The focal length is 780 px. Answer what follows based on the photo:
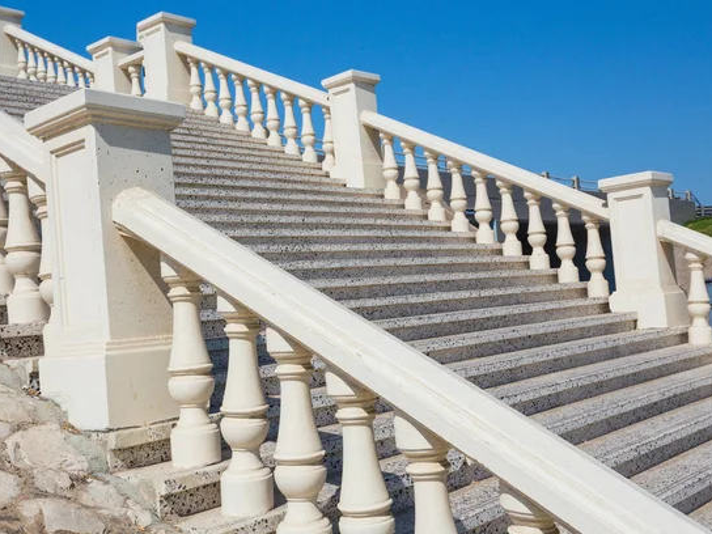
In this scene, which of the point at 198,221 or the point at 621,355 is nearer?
the point at 198,221

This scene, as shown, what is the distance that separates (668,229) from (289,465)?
5.23 m

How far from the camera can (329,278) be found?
5.88m

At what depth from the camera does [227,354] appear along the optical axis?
4346 millimetres

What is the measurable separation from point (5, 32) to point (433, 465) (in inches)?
496

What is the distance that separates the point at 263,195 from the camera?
7147 millimetres

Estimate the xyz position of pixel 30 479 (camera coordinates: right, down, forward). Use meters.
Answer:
(-1.25, 0.82, 3.02)

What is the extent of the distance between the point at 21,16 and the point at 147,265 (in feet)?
37.7

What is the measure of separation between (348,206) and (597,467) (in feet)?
19.7

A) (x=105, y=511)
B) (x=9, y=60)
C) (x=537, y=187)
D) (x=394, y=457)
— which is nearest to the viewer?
(x=105, y=511)

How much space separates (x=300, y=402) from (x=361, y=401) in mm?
283

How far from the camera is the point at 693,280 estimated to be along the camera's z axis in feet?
22.4

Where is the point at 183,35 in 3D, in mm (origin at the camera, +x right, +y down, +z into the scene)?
(-2298, -3085, 10476)

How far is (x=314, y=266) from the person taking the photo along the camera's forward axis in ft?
19.1

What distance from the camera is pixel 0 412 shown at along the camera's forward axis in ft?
10.9

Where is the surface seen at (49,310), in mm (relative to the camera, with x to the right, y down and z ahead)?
(-1537, 220, 3931)

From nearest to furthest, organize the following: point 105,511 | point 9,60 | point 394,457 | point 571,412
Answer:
point 105,511 < point 394,457 < point 571,412 < point 9,60

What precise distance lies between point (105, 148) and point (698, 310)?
5467 millimetres

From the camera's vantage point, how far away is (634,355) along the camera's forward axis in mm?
6247

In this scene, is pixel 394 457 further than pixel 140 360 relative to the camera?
Yes

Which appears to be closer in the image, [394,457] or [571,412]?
[394,457]

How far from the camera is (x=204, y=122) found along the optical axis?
9.88 m

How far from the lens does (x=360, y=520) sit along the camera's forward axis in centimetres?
239
